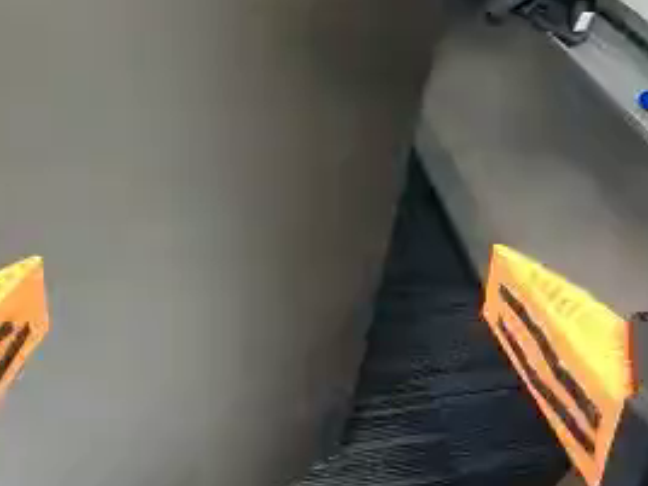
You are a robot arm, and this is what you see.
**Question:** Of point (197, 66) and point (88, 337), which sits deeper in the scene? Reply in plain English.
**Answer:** Point (88, 337) lies farther out.

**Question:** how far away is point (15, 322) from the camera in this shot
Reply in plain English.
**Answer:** Point (15, 322) sits about 16.9 cm away.

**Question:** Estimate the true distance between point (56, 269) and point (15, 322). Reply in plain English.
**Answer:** About 24.6 cm, straight-line.

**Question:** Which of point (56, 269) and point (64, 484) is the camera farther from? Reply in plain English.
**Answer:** Point (64, 484), I'd say.

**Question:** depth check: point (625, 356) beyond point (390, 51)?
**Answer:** no

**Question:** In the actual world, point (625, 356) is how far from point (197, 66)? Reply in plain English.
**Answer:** 27.3 cm

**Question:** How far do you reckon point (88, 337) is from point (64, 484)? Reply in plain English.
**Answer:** Just about 23.8 cm.

